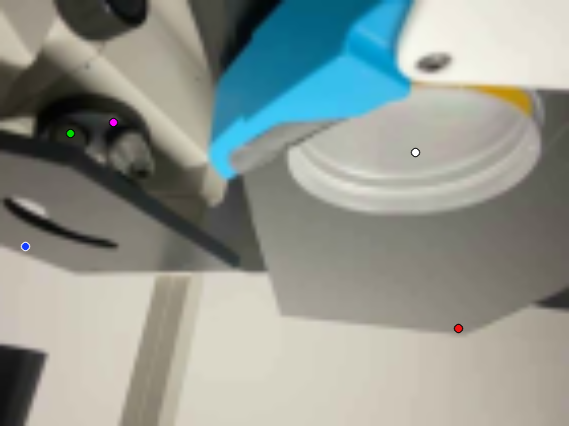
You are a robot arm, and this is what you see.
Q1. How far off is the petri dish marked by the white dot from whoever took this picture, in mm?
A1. Roughly 191 mm.

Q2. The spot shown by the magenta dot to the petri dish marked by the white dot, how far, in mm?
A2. Roughly 196 mm.

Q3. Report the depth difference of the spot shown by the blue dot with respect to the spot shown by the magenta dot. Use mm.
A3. Roughly 53 mm.

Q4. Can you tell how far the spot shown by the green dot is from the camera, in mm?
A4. Roughly 276 mm.

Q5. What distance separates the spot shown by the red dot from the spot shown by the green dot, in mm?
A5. Roughly 492 mm.

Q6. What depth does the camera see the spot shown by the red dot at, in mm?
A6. Roughly 554 mm.

